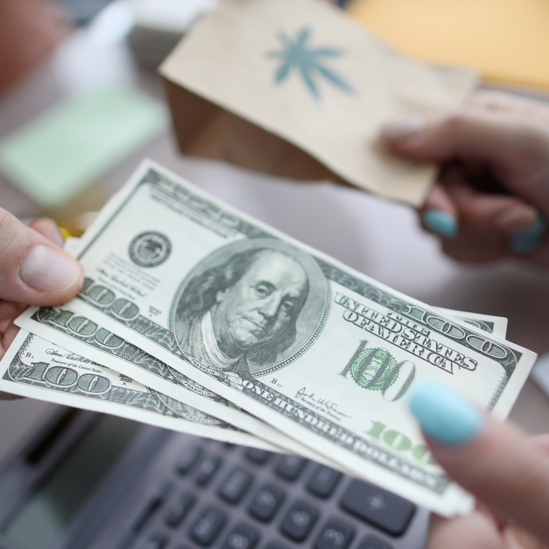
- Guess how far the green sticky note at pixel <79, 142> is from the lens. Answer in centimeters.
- 29.7 centimeters
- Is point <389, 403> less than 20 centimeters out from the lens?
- yes
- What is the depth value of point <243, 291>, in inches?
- 7.2 inches
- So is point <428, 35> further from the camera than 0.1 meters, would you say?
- yes
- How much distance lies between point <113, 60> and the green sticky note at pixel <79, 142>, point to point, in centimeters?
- 6.7 centimeters
